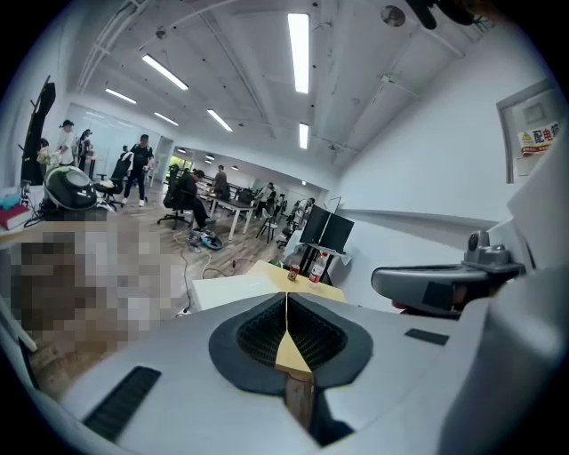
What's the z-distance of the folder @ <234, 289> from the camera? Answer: The depth is 0.46 m.
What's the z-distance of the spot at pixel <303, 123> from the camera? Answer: The depth is 2.44 m.
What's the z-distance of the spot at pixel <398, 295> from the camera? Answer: The depth is 0.09 m.
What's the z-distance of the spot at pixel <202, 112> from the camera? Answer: The depth is 3.42 m.
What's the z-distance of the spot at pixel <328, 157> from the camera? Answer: The depth is 4.40 m.
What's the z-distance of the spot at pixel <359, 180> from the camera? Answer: The depth is 2.43 m.
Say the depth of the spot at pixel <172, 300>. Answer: The spot at pixel <172, 300> sits about 0.93 m away.
